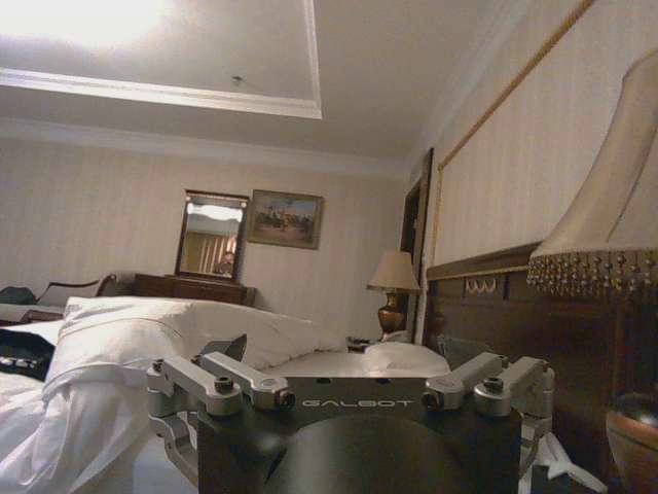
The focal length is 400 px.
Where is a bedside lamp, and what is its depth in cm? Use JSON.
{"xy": [394, 278], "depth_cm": 298.8}
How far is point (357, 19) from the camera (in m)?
2.252
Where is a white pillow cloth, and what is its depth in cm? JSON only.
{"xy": [392, 357], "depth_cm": 188.7}
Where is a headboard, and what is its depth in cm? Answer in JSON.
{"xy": [597, 345], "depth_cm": 91.5}
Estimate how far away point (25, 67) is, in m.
3.476
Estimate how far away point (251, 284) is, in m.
4.385
